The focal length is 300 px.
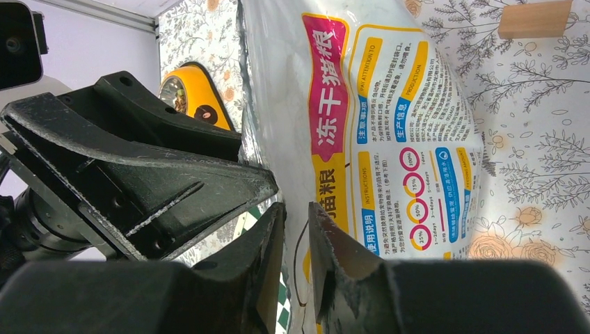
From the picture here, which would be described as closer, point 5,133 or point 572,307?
point 572,307

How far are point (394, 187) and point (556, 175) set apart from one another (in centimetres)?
19.9

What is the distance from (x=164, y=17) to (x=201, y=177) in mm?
773

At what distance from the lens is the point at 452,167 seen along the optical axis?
239mm

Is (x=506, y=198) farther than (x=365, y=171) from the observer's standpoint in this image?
Yes

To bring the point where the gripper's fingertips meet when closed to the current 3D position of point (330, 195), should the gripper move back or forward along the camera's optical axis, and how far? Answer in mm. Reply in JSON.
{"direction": "forward", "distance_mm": 30}

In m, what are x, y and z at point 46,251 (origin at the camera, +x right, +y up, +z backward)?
(-0.167, -0.054, -0.198)

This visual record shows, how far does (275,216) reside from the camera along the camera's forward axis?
0.12 metres

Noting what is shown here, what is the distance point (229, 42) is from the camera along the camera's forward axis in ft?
1.93

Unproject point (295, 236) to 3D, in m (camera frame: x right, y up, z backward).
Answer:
(-0.001, -0.034, -0.155)

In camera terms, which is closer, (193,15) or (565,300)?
(565,300)

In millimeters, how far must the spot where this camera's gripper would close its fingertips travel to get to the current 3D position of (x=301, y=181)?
18

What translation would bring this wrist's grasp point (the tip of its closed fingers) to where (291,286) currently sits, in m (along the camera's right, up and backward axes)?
(-0.003, -0.040, -0.001)

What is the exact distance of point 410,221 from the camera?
0.21 m

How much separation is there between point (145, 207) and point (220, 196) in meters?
0.05

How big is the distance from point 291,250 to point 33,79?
0.584 feet

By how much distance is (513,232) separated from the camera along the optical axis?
1.028 ft

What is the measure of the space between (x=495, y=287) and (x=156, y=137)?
179mm

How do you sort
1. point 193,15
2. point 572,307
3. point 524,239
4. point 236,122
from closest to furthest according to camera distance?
point 572,307
point 524,239
point 236,122
point 193,15

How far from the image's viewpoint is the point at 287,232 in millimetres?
152

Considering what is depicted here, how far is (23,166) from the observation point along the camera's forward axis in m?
0.14

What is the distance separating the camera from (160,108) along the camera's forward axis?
0.18 metres

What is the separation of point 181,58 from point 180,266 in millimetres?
770

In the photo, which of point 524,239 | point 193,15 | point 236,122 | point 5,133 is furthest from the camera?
point 193,15

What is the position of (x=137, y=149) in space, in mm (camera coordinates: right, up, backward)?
(-75, 10, -140)

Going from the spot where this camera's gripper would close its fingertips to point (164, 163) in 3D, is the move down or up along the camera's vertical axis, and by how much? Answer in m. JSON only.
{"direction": "up", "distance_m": 0.021}

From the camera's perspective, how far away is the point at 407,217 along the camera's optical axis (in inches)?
8.42
